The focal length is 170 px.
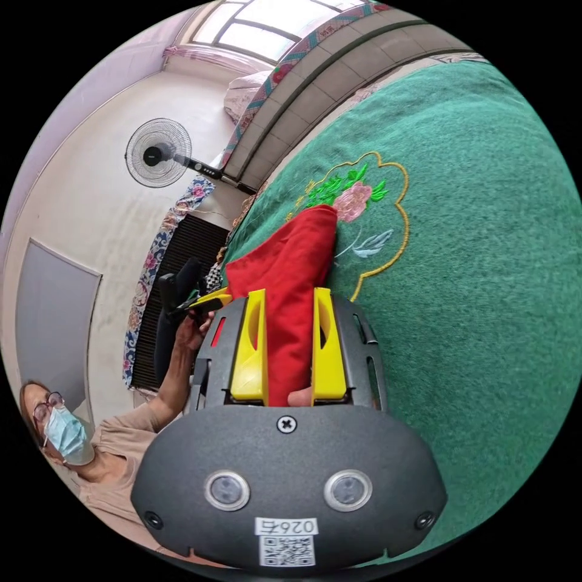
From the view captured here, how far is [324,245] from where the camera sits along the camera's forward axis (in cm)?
20.1

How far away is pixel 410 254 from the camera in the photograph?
12.9 cm

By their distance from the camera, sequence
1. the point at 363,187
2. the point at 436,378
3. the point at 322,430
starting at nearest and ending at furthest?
the point at 322,430 → the point at 436,378 → the point at 363,187

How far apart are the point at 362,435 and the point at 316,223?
21.4cm

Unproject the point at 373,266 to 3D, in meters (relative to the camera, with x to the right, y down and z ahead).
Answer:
(0.083, -0.029, 0.164)

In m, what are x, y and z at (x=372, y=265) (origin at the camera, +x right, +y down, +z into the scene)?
(0.082, -0.030, 0.165)

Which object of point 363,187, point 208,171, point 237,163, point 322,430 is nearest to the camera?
point 322,430

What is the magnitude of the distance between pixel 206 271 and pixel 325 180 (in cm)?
137.3

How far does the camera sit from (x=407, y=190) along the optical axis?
141mm

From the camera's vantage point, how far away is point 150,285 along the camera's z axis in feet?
3.690

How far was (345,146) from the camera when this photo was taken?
0.886 ft

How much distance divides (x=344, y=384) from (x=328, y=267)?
0.563 ft

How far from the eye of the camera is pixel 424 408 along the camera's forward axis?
84 mm

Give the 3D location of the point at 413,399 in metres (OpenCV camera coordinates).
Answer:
(0.089, 0.078, 0.094)

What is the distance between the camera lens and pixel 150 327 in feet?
3.636

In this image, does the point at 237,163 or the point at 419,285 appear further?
the point at 237,163

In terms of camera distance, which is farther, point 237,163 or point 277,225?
point 237,163

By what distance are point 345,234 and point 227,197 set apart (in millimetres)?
1866

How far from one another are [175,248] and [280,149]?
125.7 centimetres

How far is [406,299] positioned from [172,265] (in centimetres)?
159.5

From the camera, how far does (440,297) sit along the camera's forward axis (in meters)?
0.100

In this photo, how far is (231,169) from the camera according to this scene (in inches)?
56.38

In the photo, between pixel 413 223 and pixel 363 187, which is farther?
pixel 363 187
